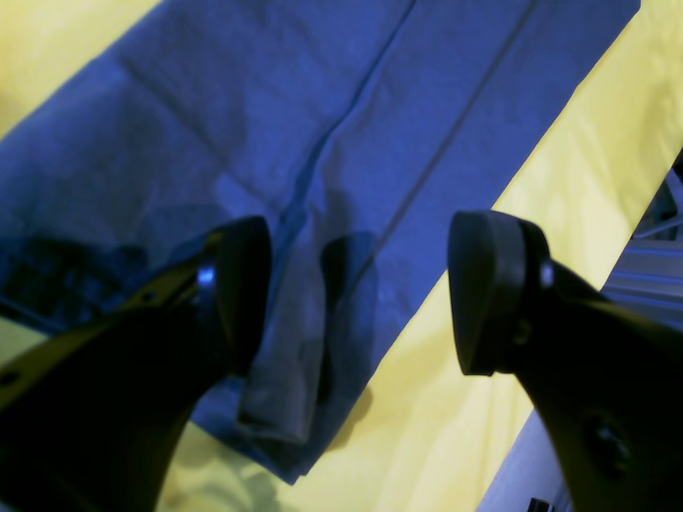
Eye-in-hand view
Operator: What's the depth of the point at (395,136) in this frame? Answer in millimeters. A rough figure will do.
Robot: 172 millimeters
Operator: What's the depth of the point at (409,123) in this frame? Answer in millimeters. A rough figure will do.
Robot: 174 millimeters
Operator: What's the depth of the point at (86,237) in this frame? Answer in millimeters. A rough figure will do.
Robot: 122 millimeters
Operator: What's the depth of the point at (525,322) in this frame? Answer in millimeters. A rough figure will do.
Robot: 81 millimeters
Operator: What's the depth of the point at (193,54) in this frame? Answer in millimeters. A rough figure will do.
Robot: 132 millimeters
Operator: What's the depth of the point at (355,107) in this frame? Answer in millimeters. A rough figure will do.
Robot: 161 millimeters
